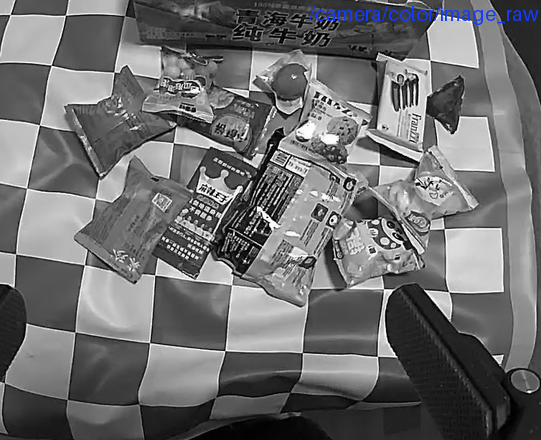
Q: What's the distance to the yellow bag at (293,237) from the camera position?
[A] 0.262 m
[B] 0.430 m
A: [B] 0.430 m
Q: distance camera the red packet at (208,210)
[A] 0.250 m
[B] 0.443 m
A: [B] 0.443 m
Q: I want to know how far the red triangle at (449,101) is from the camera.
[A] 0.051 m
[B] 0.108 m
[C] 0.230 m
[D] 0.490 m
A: [D] 0.490 m
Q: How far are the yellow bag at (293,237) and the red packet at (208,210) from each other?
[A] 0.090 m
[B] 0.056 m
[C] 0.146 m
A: [A] 0.090 m
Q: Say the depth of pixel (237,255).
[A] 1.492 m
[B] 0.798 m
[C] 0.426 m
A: [C] 0.426 m
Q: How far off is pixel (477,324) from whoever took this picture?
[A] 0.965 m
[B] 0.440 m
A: [B] 0.440 m
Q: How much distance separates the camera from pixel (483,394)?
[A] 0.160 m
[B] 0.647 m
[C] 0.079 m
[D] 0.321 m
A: [C] 0.079 m
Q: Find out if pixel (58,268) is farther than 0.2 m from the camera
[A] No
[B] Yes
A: [B] Yes
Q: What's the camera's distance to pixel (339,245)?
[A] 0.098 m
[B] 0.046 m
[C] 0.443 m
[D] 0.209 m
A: [C] 0.443 m
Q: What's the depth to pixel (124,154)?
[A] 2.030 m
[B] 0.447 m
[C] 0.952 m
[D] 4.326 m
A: [B] 0.447 m
